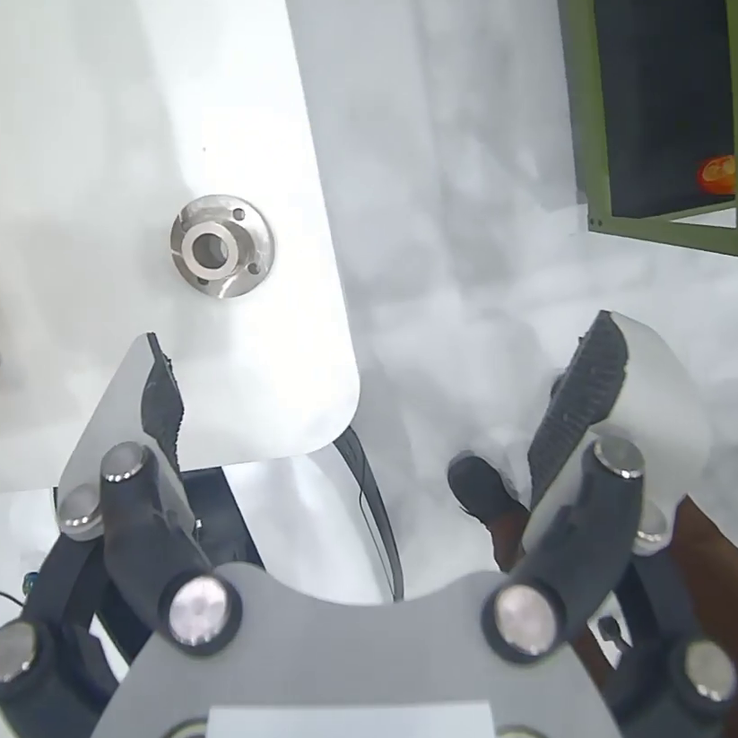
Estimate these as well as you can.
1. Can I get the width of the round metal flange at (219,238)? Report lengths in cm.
5.4
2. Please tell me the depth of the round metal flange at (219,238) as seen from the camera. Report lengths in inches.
9.0
